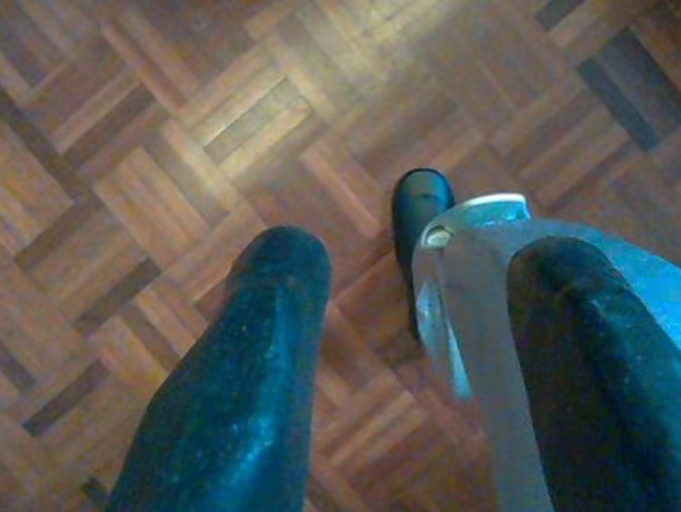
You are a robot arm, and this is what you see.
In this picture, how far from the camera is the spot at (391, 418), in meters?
0.664 m.
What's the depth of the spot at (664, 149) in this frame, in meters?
0.609 m.
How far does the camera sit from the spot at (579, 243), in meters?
0.093 m.
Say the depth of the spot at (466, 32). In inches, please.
23.8 in.
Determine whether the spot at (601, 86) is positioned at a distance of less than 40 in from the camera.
Yes.
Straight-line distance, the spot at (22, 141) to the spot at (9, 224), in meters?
0.094 m.
